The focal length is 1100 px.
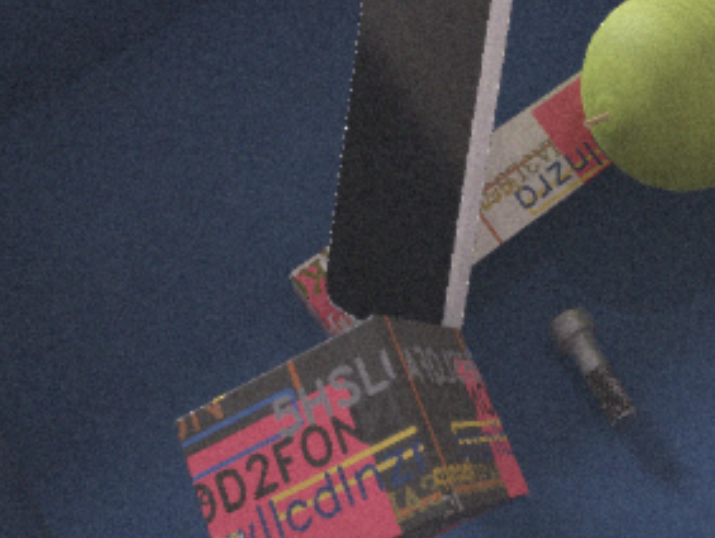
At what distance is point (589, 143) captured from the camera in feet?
1.43

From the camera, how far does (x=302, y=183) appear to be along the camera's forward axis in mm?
517

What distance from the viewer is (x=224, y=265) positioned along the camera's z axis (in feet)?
1.66

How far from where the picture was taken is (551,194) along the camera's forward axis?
433mm

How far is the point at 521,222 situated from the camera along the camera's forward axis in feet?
1.41
